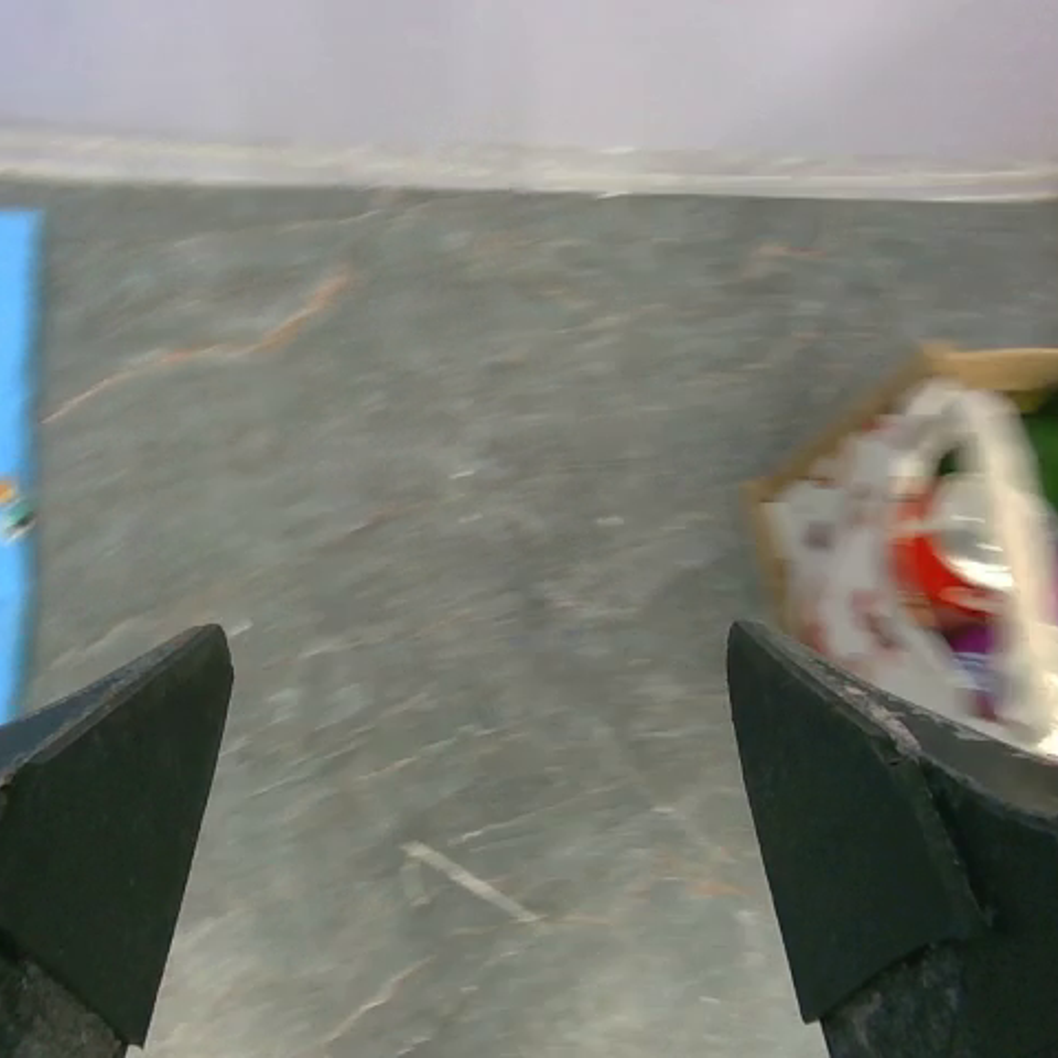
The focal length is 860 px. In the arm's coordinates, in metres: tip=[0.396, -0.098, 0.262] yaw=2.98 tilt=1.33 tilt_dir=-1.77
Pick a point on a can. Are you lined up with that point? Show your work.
Can: at (951, 574)
Going straight down, the gripper lands at: (388, 821)
Error right in the picture ≈ 0.211 m
Error up in the picture ≈ 0.083 m
Picture right, in the arm's axes = (cos(yaw), sin(yaw)) = (cos(2.98), sin(2.98)) = (-0.987, 0.161)
Picture up, in the arm's axes = (-sin(yaw), cos(yaw)) = (-0.161, -0.987)
Move = error right × picture right + error up × picture up = 0.211 × (-0.987, 0.161) + 0.083 × (-0.161, -0.987) = (-0.222, -0.048) m
Target = tip + move = (0.396, -0.098) + (-0.222, -0.048) = (0.174, -0.146) m
Distance to move = √((-0.222)² + (-0.048)²) = 0.227 m
Lined up (within 0.02 m)? 0.227 ≥ 0.02, so no
